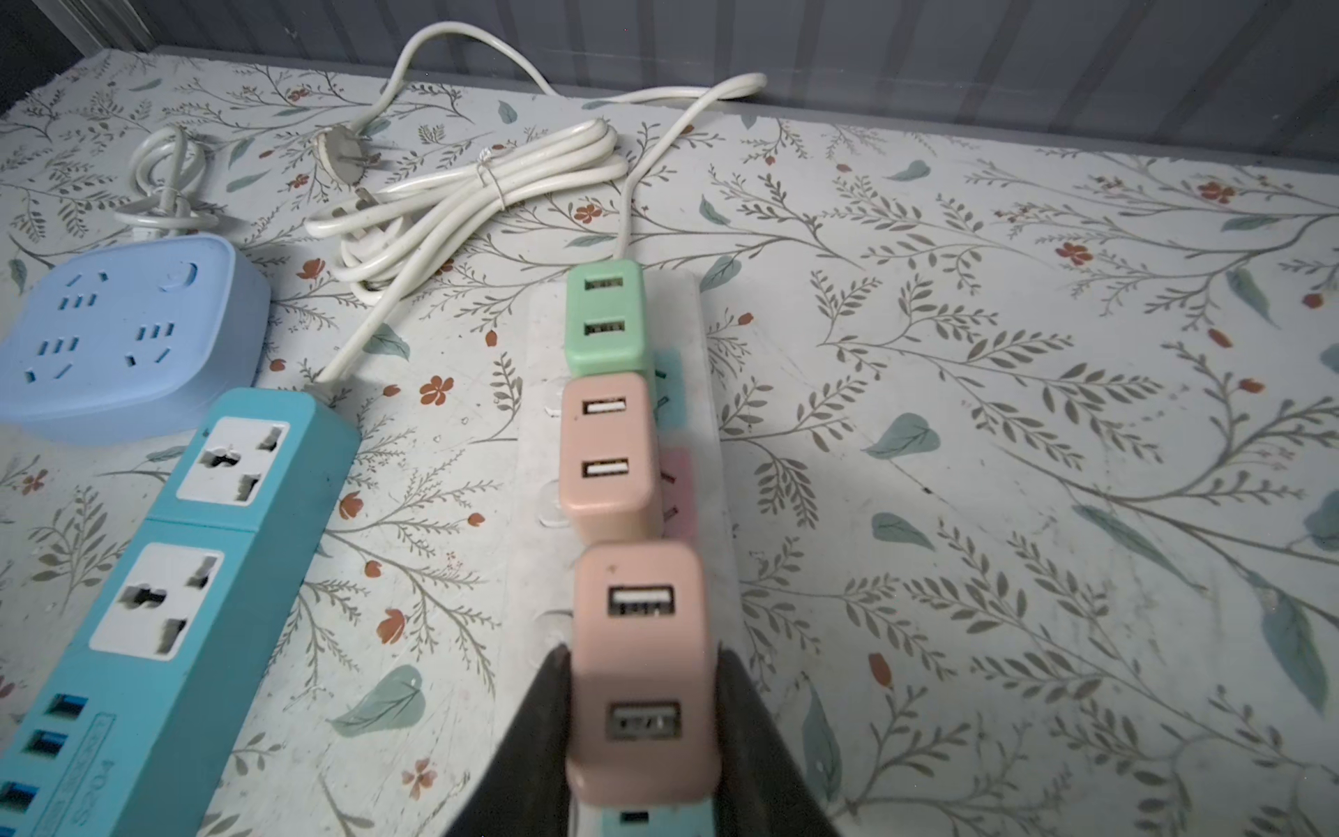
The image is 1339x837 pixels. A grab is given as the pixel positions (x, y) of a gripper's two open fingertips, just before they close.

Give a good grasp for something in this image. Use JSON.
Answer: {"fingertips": [[550, 428], [688, 416]]}

